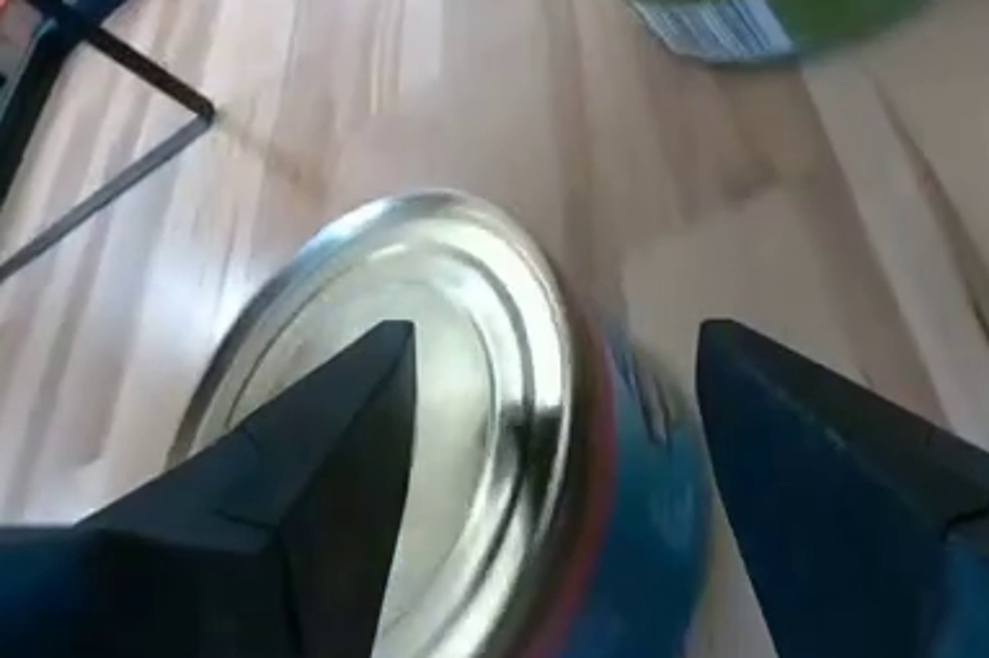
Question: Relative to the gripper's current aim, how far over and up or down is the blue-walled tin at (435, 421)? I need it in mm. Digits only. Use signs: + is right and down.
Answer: -18, +8

